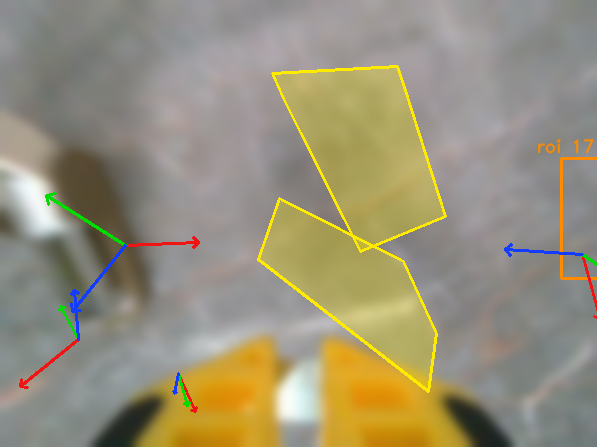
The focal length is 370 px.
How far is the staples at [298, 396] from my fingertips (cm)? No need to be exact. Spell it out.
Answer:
One centimetre.
